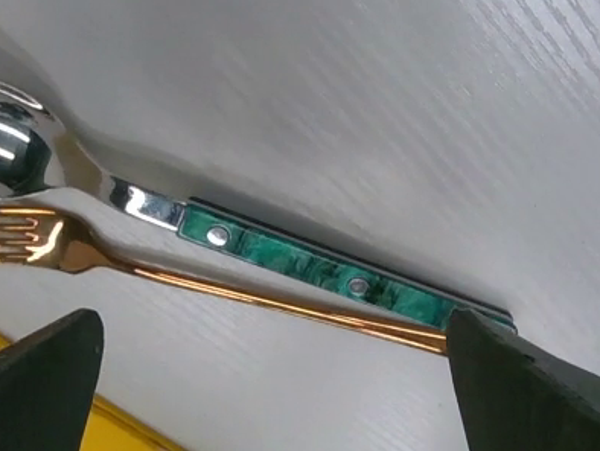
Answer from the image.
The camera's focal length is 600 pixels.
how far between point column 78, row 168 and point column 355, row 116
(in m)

Taking depth into account, point column 78, row 168 and point column 355, row 116 are 0.08 m apart.

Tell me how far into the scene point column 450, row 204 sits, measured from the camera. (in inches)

Point column 450, row 204 is at a depth of 7 in.

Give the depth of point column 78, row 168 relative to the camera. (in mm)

In camera coordinates, point column 78, row 168 has a depth of 175 mm.

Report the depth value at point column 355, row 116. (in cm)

Looking through the camera, point column 355, row 116 is about 17 cm away.

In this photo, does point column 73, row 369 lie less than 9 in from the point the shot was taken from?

Yep

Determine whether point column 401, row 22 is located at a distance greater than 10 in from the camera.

Nope

